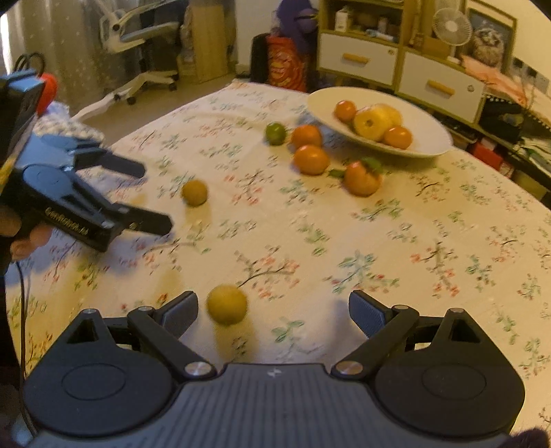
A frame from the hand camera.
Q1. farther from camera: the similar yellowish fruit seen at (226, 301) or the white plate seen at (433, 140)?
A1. The white plate

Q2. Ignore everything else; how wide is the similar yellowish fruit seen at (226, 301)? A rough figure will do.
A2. About 3 centimetres

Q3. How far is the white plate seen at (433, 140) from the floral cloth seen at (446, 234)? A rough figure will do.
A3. About 16 centimetres

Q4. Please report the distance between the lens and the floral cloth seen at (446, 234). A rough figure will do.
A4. About 21 centimetres

